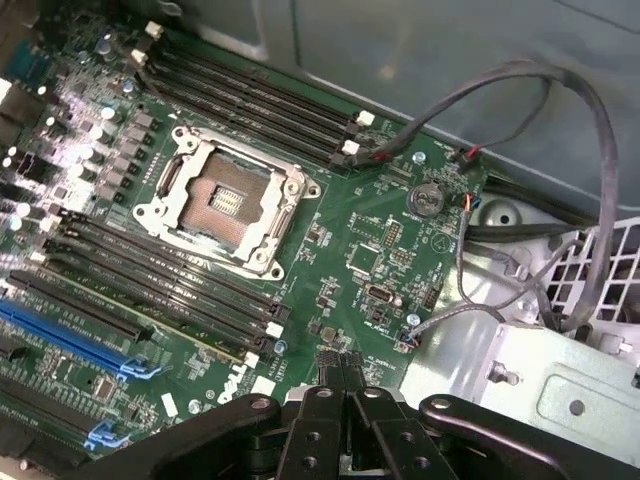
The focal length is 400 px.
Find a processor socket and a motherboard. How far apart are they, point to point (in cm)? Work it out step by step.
Processor socket: pixel (223, 205), depth ≈ 24.6 cm
Motherboard: pixel (196, 244), depth ≈ 24.4 cm
Gap in the image plane ≈ 2.9 cm
Depth gap = 24.6 - 24.4 = 0.2 cm
Distance = √(gap in the image plane² + depth gap²) = √(2.9² + 0.2²) = 2.9 cm
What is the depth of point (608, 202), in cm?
16.0
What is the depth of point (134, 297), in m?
0.239
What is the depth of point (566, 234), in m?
0.255
